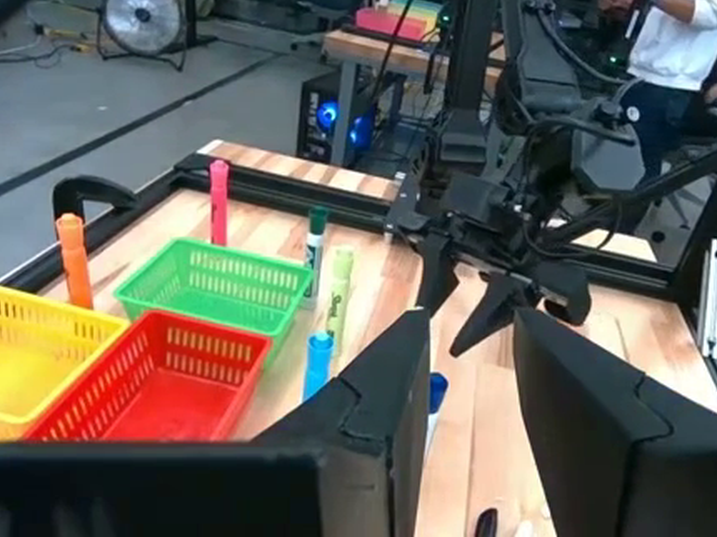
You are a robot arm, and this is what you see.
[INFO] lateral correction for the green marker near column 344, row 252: Left
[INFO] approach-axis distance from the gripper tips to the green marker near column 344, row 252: 35 cm
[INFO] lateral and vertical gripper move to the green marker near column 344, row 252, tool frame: Left 8 cm / down 12 cm
